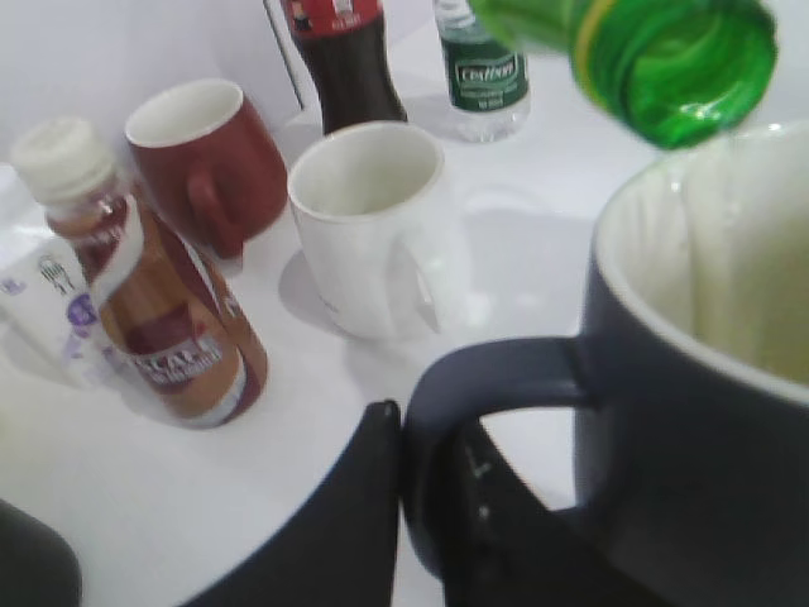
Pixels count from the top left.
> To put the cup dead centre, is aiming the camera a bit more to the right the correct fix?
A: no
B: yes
A
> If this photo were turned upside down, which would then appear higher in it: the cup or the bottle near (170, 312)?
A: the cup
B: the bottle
B
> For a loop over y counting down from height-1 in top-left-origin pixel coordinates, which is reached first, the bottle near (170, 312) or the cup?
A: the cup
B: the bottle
B
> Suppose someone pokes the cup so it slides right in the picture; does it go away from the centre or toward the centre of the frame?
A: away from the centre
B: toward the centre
B
